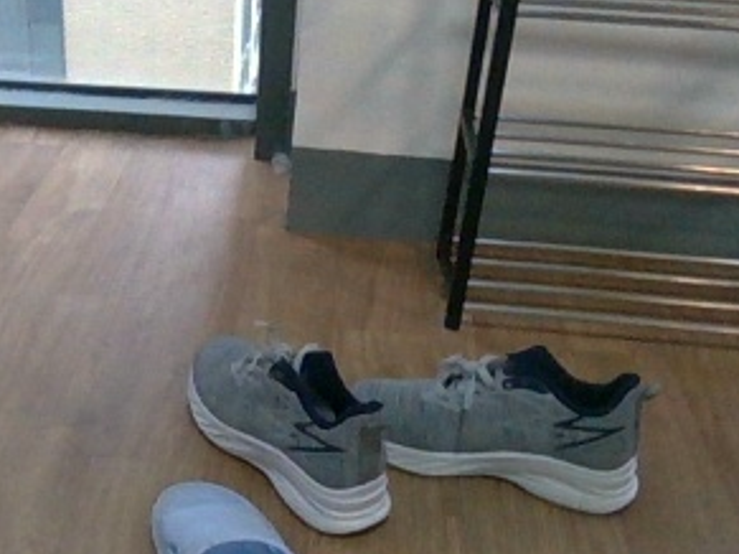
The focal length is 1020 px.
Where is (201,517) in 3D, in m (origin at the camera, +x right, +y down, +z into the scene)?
(-0.131, 0.188, 0.773)

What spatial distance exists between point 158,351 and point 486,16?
52.2cm

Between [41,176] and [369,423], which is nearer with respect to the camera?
[369,423]

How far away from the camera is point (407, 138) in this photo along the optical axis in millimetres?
1276

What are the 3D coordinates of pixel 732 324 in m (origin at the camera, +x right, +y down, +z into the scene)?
(0.406, 0.056, 1.216)

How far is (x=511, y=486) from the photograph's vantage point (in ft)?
2.993

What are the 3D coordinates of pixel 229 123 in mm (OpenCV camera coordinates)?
(-230, -248, 1661)

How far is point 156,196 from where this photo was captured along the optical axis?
1430 mm

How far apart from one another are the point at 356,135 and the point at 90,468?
57.5 centimetres

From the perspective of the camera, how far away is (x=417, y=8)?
1209mm

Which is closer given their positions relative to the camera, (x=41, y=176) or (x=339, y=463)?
(x=339, y=463)

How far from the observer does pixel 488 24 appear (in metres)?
1.211

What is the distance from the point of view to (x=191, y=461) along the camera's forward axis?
2.967ft

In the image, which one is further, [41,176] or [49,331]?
[41,176]

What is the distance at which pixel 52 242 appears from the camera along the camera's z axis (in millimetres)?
1273

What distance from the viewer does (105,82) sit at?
1792 millimetres

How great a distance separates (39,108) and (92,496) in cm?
99.1

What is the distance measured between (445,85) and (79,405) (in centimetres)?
58.2

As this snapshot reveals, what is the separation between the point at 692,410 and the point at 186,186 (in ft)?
2.501

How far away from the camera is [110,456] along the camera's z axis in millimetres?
896

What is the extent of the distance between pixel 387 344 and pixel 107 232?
1.429ft
